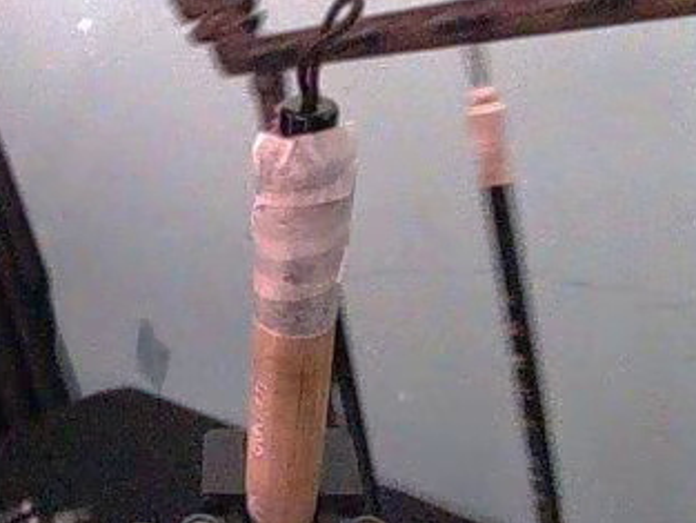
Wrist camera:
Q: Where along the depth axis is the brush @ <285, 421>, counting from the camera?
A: 13.0 centimeters
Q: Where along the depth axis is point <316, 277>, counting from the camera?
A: 11.3 centimeters
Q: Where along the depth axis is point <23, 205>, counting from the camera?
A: 94.0 centimeters
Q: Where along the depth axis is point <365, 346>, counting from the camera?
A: 62.0 centimeters
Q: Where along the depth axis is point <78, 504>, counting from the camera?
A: 70.5 centimeters
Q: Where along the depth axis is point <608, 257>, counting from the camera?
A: 46.0 centimeters
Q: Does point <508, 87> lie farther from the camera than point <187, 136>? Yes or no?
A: No
